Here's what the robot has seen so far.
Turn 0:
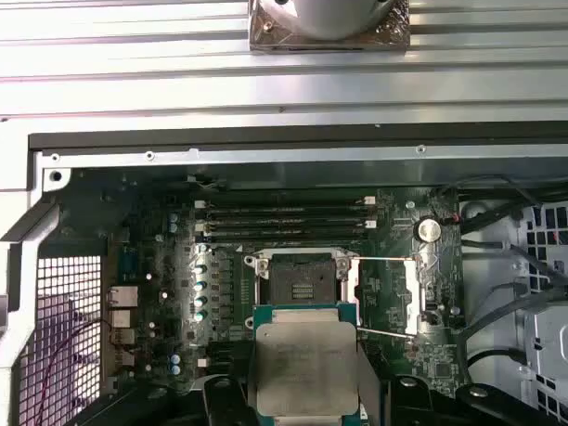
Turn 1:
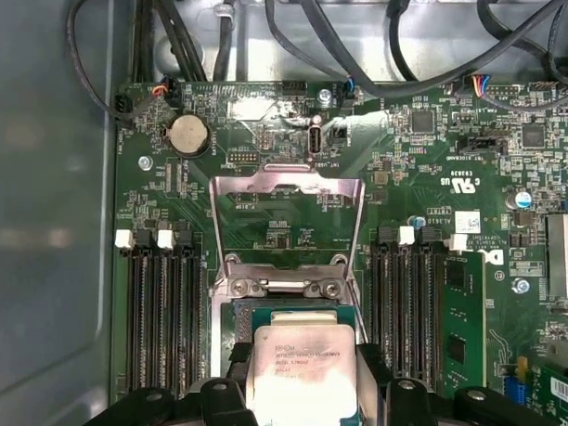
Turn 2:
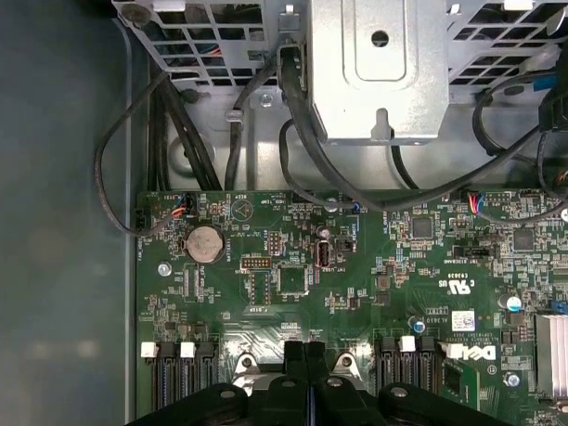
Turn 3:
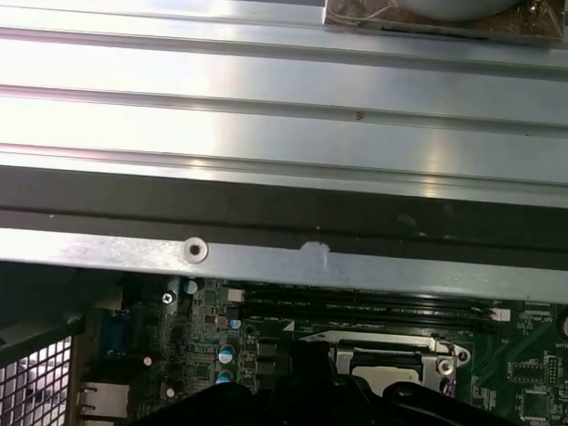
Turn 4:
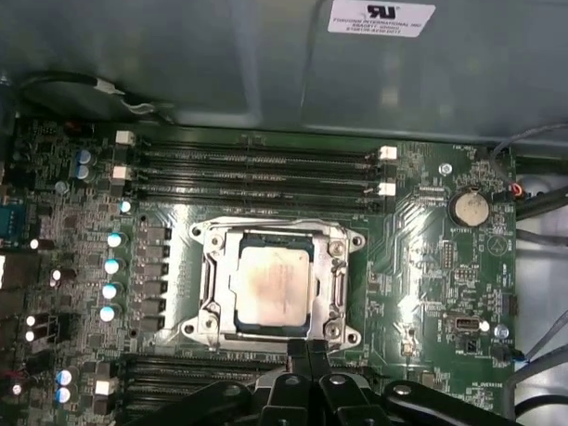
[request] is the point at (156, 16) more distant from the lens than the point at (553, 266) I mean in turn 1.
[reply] Yep
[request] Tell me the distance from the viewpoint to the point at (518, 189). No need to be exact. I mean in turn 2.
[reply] Approximately 0.21 metres
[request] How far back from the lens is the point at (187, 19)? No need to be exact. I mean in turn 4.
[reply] Approximately 0.12 metres
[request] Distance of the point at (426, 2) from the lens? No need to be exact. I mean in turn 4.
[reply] Approximately 0.10 metres
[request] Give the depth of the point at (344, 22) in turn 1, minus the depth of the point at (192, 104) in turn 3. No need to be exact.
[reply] -0.04 metres
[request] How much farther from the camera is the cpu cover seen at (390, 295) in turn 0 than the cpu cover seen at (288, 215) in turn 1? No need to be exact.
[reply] 0.13 metres
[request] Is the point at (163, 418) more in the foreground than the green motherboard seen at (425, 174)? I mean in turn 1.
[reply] Yep
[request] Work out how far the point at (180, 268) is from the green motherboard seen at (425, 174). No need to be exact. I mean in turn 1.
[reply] Approximately 0.14 metres
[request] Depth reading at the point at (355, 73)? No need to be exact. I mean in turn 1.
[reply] Approximately 0.17 metres
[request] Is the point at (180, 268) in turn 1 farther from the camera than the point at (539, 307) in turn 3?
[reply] Nope
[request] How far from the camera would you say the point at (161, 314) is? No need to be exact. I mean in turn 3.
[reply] Approximately 0.22 metres
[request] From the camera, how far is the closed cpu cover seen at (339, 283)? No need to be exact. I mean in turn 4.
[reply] Approximately 0.21 metres
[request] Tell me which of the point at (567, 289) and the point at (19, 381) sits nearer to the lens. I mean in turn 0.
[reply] The point at (19, 381)
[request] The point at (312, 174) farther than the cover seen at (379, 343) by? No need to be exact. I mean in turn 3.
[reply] Approximately 0.03 metres
